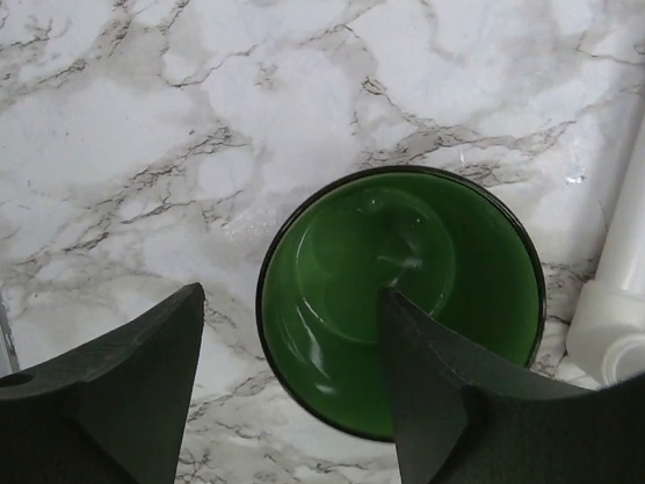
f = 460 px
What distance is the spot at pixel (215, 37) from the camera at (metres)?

0.259

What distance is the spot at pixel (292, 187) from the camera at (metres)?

0.267

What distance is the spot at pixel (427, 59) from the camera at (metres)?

0.258

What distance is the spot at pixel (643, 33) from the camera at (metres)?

0.254

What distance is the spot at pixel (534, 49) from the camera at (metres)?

0.256

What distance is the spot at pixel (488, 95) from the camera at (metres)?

0.259

